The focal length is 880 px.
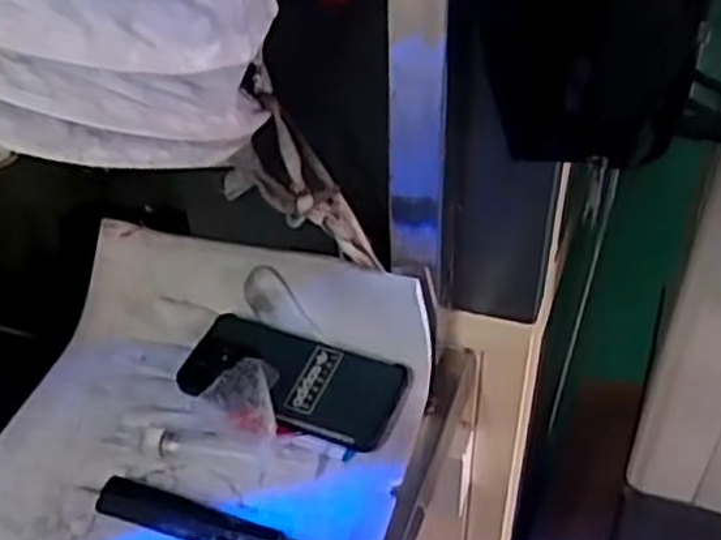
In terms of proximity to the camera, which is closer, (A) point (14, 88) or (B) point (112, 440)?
(A) point (14, 88)

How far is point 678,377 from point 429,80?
1.669 ft

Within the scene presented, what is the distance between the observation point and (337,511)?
601 millimetres

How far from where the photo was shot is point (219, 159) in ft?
1.703

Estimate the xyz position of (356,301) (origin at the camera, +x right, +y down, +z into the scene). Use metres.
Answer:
(-0.002, 0.027, 0.687)

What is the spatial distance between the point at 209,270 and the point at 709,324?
425 mm

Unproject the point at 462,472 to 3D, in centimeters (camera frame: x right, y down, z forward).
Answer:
(9.6, 19.1, 80.6)

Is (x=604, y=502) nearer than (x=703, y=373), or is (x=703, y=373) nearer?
(x=703, y=373)

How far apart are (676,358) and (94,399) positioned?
0.502 m

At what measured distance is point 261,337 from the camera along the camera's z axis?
71.0 cm

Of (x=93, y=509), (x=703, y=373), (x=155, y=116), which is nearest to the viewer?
(x=155, y=116)

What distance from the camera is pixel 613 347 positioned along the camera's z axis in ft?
4.065

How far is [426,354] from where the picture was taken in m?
0.670

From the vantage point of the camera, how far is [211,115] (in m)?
0.484

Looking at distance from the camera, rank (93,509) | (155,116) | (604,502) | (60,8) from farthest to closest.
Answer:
(604,502) > (93,509) > (155,116) > (60,8)

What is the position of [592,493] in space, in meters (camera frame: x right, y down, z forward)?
(0.332, 0.320, 1.210)

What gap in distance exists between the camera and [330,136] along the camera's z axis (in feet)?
2.159

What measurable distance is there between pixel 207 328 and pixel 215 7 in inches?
13.40

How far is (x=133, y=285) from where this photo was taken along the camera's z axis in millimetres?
746

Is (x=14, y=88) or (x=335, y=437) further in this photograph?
(x=335, y=437)

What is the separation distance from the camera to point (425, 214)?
2.820 feet

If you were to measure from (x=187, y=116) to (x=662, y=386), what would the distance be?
0.538 meters

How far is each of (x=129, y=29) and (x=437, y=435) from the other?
15.39 inches
